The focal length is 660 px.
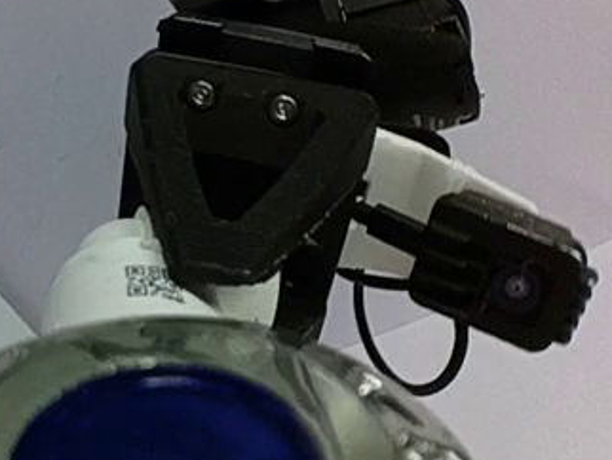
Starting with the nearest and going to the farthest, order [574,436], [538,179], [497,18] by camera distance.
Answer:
[497,18] → [574,436] → [538,179]

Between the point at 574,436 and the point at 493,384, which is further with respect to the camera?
the point at 493,384

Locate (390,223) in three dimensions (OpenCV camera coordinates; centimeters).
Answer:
(2.6, -0.2, 20.1)

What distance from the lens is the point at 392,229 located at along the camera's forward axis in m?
0.202

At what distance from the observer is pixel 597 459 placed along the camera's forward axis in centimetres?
76.0

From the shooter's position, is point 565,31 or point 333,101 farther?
point 565,31

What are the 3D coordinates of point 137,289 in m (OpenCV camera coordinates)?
(-0.029, 0.011, 0.111)

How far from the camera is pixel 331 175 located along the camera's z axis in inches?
5.76

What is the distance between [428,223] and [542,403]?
0.751 meters

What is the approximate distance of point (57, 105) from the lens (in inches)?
26.88

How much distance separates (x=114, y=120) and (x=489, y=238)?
0.601 m

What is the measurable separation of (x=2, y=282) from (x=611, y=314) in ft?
2.841

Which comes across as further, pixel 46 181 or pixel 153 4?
pixel 46 181

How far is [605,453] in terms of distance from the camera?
2.498ft

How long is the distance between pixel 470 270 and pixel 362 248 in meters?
0.035

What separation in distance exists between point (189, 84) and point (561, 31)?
2.354ft

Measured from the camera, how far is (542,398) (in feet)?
2.786

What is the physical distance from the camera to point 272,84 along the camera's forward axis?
165 millimetres

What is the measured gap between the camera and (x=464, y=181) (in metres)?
0.206

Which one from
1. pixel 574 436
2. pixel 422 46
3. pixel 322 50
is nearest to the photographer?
pixel 322 50

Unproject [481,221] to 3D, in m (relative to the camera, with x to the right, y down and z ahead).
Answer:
(0.051, -0.002, 0.187)

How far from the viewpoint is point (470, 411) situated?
0.878 metres

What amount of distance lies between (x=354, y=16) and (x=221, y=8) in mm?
55
